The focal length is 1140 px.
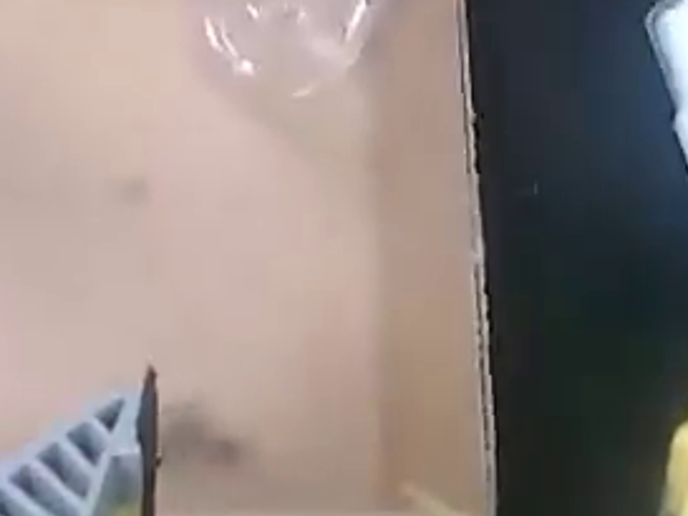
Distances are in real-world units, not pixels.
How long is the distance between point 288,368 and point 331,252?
2.5 cm

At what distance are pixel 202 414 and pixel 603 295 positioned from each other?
81 millimetres

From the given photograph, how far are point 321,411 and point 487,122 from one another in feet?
0.23

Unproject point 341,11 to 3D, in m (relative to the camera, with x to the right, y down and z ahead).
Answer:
(0.000, -0.053, 0.243)

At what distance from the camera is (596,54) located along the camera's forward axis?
246 millimetres

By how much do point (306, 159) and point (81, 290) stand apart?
0.05 meters

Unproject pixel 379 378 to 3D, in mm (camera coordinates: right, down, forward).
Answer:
(7, 23, 220)

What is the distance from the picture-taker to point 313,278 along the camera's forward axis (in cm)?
22.3

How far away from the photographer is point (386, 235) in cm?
22.7

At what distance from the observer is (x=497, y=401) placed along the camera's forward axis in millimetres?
220

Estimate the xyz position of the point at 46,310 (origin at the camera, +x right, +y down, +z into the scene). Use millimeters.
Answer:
(-56, 10, 212)

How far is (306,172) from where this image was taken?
0.23 meters

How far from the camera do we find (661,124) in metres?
0.24

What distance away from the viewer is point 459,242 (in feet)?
0.63

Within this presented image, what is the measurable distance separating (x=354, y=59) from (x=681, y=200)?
2.87 inches

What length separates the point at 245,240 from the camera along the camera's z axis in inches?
8.76

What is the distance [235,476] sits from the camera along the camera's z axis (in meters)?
0.21
